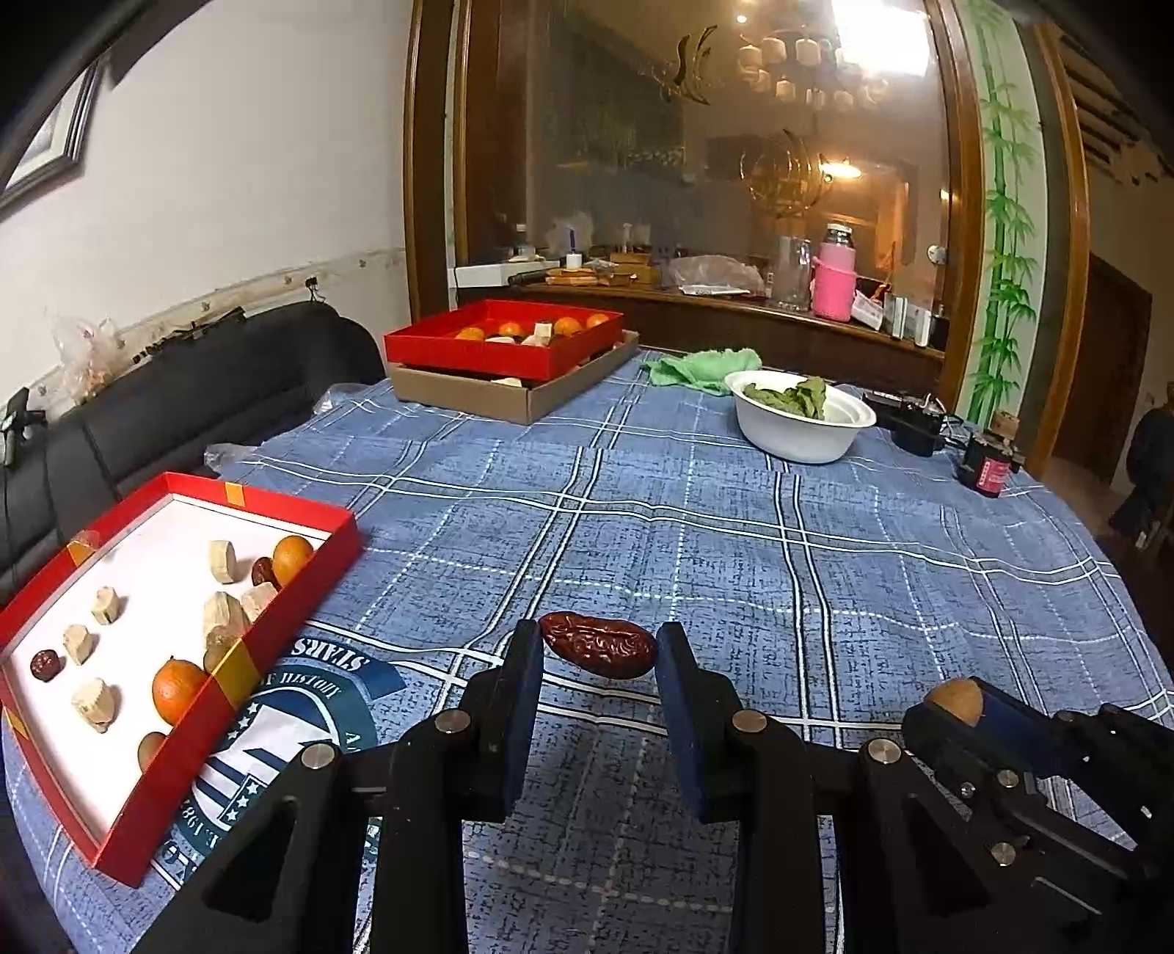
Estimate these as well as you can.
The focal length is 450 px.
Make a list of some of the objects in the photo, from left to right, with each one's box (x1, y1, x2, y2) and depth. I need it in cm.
beige nougat candy: [203, 591, 247, 649]; 17.1 cm
beige nougat candy: [208, 540, 238, 584]; 21.0 cm
beige nougat candy: [241, 582, 277, 623]; 18.6 cm
red tray: [384, 299, 623, 382]; 46.6 cm
brown cardboard box: [390, 330, 638, 424]; 42.6 cm
brown cardboard box: [610, 252, 661, 287]; 93.5 cm
green cloth: [643, 349, 762, 396]; 54.0 cm
white bowl: [724, 370, 876, 464]; 35.1 cm
green leafy vegetable: [743, 376, 827, 420]; 38.3 cm
pink thermos bottle: [812, 222, 856, 322]; 64.4 cm

